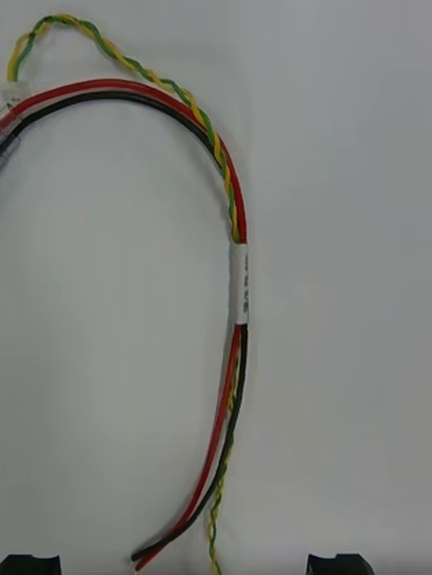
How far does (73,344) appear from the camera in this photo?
156 mm

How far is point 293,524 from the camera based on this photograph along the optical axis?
0.187 meters

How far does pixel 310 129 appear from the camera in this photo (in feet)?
0.479

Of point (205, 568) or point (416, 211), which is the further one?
point (205, 568)

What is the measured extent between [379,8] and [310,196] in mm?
48

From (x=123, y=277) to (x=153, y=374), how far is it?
3.2 centimetres

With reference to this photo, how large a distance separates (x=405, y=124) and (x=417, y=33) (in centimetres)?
2.2

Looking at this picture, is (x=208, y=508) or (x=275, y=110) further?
(x=208, y=508)

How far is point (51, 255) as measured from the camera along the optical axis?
0.146 metres

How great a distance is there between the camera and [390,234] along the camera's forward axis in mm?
159

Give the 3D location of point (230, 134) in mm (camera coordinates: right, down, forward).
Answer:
(4, -40, 143)

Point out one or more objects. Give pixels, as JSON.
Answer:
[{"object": "red-and-yellow cable", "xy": [240, 284]}]

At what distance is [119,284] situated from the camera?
0.152m

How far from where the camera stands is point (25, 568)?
95mm

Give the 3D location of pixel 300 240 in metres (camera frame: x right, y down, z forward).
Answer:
(0.024, -0.013, 0.155)

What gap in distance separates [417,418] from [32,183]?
140 mm

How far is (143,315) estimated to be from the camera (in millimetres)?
156

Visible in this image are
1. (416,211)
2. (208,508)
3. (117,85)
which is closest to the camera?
(117,85)
